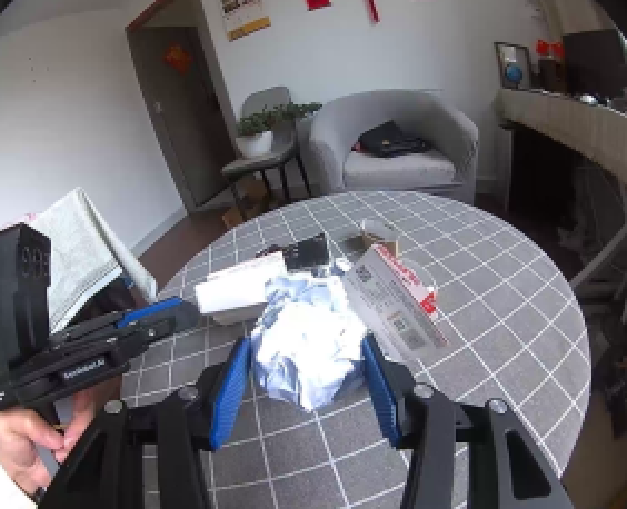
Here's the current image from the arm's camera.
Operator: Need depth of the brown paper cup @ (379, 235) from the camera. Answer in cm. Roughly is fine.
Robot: 28 cm
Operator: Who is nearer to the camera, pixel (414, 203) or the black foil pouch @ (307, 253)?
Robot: the black foil pouch @ (307, 253)
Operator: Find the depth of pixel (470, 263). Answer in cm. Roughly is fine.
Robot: 24 cm
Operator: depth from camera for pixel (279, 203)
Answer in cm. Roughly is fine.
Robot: 188 cm
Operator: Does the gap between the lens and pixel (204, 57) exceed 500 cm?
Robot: no
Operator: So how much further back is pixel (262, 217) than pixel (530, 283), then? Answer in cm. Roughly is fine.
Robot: 24 cm
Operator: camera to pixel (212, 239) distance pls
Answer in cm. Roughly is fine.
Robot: 171 cm
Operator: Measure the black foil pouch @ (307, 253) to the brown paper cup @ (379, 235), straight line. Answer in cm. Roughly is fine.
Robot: 9 cm
